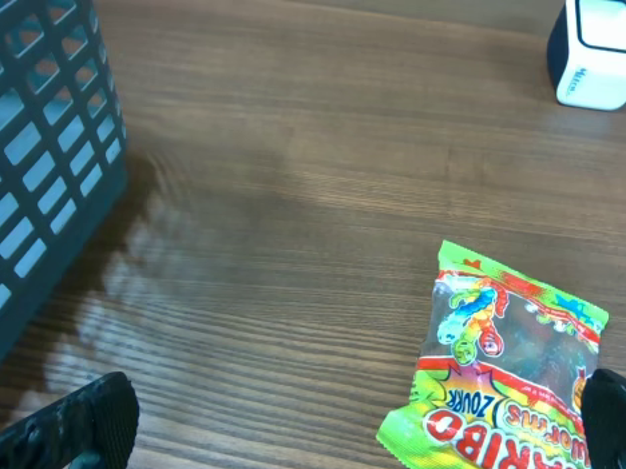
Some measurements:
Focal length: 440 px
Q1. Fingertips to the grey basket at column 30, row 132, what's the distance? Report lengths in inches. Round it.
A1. approximately 10 inches

